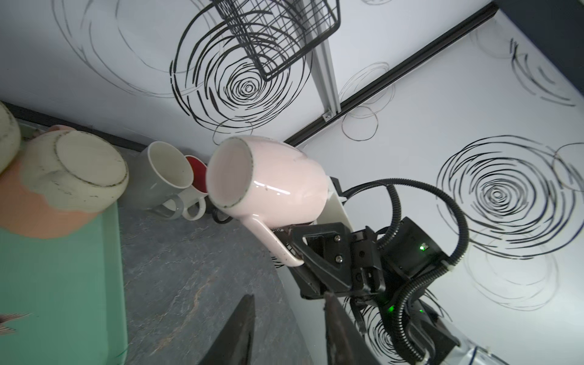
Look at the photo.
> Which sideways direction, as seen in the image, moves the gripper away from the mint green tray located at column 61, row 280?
right
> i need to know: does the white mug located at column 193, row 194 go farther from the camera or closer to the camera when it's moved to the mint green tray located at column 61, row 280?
closer
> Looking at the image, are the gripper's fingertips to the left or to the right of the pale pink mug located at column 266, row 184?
right
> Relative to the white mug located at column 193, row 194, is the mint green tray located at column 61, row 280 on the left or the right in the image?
left
